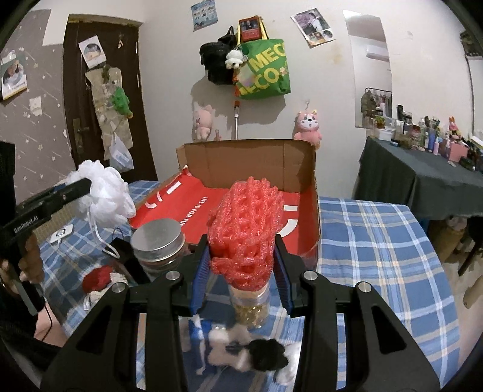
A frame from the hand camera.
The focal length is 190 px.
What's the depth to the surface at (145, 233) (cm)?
I'd say 17.1 cm.
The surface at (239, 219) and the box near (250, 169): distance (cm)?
Approximately 38.9 cm.
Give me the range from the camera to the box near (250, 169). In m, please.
0.485 m or so.
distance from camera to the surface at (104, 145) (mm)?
The surface at (104, 145) sits about 1123 mm away.
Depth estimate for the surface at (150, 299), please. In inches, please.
Its depth is about 2.2 in.
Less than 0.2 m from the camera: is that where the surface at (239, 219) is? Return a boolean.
true
